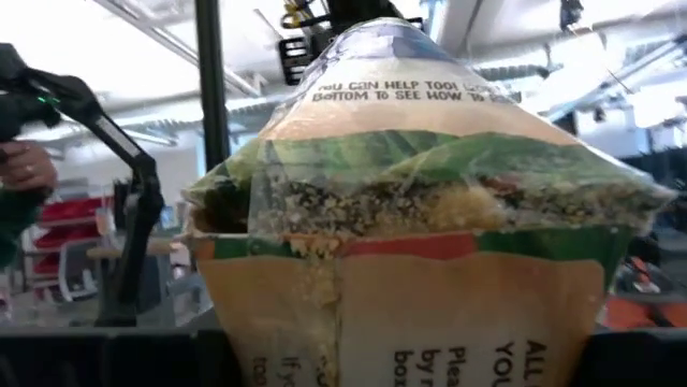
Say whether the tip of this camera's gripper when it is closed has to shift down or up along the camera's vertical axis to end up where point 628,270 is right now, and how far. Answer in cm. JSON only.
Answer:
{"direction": "down", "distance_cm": 47.8}

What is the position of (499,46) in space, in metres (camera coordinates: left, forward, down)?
(-1.807, 3.927, -1.702)

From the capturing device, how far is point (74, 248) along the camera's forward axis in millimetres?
3699

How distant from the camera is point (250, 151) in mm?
66

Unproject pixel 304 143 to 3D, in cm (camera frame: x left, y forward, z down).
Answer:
(0.7, 6.5, -1.0)

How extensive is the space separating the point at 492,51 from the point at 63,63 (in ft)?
15.847

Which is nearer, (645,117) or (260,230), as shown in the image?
(260,230)

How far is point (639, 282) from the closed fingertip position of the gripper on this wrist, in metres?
2.858

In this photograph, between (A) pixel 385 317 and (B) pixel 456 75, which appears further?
(B) pixel 456 75

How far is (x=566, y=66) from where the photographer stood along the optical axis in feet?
13.159

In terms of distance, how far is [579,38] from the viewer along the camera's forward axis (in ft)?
12.092

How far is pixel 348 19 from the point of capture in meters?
0.412

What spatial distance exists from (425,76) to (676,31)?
5.241 meters

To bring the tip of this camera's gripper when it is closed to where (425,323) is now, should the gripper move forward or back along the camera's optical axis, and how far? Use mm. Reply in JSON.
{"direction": "back", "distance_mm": 52}

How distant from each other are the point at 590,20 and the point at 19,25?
18.066ft

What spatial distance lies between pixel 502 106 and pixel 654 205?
31 millimetres

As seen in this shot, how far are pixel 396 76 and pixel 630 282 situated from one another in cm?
289.5

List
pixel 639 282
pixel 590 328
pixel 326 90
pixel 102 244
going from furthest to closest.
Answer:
pixel 102 244 → pixel 639 282 → pixel 326 90 → pixel 590 328

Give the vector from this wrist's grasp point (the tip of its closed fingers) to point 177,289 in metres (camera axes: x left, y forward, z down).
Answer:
(1.345, 2.711, 0.743)

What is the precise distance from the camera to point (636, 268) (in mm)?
2284

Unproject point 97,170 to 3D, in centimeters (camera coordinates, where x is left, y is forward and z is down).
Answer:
(364.7, 514.4, -38.7)

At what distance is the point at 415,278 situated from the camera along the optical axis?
2.24 inches

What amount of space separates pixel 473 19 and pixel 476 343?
406.8cm

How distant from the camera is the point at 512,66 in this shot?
404.4 cm

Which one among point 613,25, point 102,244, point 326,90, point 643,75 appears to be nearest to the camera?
point 326,90

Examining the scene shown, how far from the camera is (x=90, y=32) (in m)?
3.306

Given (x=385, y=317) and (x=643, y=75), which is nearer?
(x=385, y=317)
